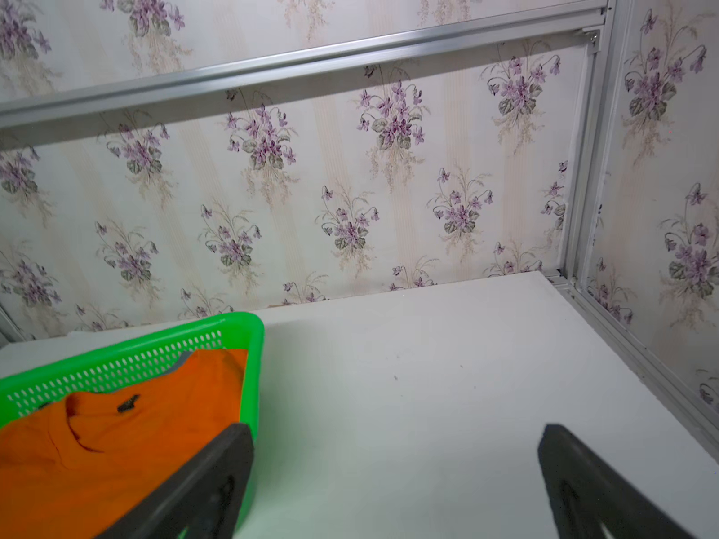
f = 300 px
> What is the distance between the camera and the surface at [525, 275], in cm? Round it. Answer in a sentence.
From where the picture was taken, the surface at [525, 275] is about 55 centimetres away.
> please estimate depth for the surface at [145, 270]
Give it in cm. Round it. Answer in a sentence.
The surface at [145, 270] has a depth from the camera of 66 centimetres.
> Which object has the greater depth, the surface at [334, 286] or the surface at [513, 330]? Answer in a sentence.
Of the surface at [334, 286] and the surface at [513, 330], the more remote from the camera is the surface at [334, 286].
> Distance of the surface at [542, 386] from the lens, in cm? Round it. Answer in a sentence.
From the lens, the surface at [542, 386] is about 35 centimetres away.
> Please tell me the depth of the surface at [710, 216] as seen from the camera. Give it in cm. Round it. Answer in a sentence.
The camera is separated from the surface at [710, 216] by 32 centimetres.
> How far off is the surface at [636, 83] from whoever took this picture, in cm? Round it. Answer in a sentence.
The distance between the camera and the surface at [636, 83] comes out to 40 centimetres.
